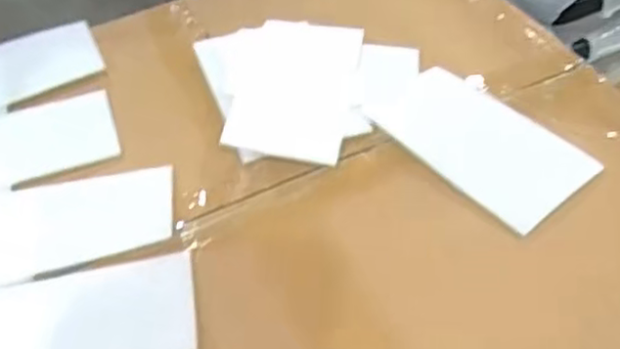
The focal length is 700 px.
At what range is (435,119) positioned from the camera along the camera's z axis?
1.594 feet

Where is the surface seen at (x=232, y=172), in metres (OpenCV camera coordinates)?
(-0.054, -0.001, 0.486)

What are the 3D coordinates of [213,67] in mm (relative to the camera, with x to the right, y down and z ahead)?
(-75, -83, 544)

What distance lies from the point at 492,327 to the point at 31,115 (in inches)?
15.19

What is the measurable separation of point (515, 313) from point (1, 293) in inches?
12.07

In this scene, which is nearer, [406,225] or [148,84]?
[406,225]

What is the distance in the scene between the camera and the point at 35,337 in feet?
1.316

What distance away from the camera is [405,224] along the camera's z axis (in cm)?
42.5

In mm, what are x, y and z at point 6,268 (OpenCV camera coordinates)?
(-192, 60, 440)

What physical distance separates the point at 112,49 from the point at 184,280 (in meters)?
0.265

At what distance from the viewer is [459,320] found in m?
0.384

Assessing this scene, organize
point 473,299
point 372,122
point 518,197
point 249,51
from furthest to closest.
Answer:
point 249,51, point 372,122, point 518,197, point 473,299

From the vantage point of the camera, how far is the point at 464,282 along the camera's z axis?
1.303 ft

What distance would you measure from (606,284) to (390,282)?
0.393 feet

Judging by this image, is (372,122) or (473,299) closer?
(473,299)

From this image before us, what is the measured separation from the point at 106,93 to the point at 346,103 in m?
0.203

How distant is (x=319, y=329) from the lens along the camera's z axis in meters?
0.392

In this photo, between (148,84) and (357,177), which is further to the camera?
(148,84)

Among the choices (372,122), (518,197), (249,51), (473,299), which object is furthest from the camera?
(249,51)

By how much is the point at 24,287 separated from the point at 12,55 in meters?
0.253

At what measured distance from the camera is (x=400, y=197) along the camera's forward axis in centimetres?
43.9

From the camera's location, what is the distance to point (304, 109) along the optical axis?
489 millimetres

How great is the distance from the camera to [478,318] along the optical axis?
1.253ft
